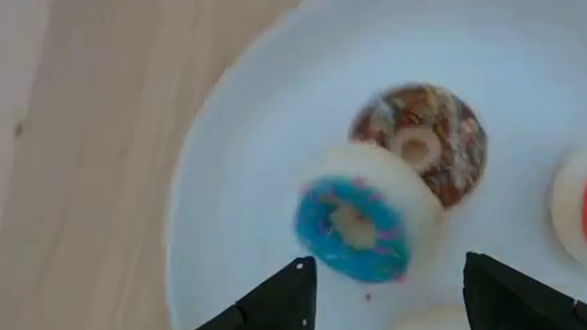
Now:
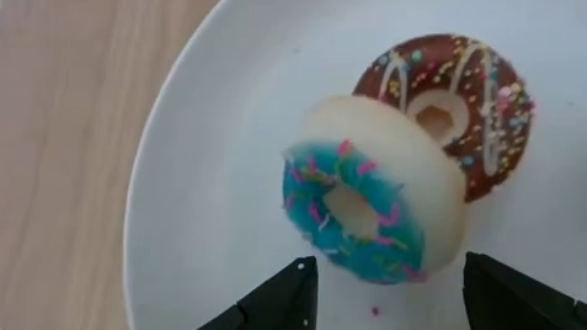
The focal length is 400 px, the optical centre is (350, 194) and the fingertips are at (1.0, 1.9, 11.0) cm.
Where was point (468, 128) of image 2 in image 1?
[440, 154]
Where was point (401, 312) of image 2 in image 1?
[389, 297]
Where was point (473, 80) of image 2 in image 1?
[441, 119]
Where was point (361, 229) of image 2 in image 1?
[357, 238]
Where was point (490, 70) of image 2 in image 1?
[454, 111]
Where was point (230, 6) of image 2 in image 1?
[253, 61]
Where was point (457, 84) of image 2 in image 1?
[429, 122]
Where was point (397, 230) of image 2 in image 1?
[391, 242]
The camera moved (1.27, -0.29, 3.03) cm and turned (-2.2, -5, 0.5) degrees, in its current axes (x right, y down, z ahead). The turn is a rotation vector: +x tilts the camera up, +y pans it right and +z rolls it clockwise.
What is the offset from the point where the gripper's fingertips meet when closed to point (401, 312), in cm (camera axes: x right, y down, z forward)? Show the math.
In image 1: (389, 297)
Lens distortion: small
With the camera's turn undone = (389, 297) rotated by (2.2, 5, -0.5) degrees = (425, 281)
Shift in y = 281 − 312 = -31 px
Pixels from centre = 281 − 194 = 87 px
Depth = (focal length × move down − pixels from centre × move ahead) / shift = (400 × (-0.29) − 87 × 3.03) / (-31) = (-116 − 263.61) / (-31) = -379.61 / (-31) = 12.2 cm
Right of the camera = (x − centre x) × depth / focal length = (401 − 350) × 12.2 / 400 = 1.6 cm
Down from the camera = (y − centre y) × depth / focal length = (312 − 194) × 12.2 / 400 = 3.6 cm
Offset = (right, down, depth) − fingertips = (1.6, 3.6, 12.2) − (1.0, 1.9, 11.0) = (0.6, 1.7, 1.2) cm
Would the fingertips close on that exact spot? no
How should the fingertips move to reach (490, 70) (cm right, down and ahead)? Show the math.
In image 1: (454, 111)
Lens distortion: small
With the camera's turn undone = (454, 111) rotated by (2.2, 5, -0.5) degrees = (493, 91)
Shift in y = 91 − 70 = 21 px
Pixels from centre = 91 − 194 = -103 px
Depth = (focal length × move down − pixels from centre × move ahead) / shift = (400 × (-0.29) − (-103) × 3.03) / 21 = (-116 − (-312.09)) / 21 = 196.09 / 21 = 9.3 cm
Right of the camera = (x − centre x) × depth / focal length = (490 − 350) × 9.3 / 400 = 3.3 cm
Down from the camera = (y − centre y) × depth / focal length = (70 − 194) × 9.3 / 400 = -2.9 cm
Offset = (right, down, depth) − fingertips = (3.3, -2.9, 9.3) − (1.0, 1.9, 11.0) = (2.3, -4.8, -1.7) cm
Would the fingertips close on that exact spot? no
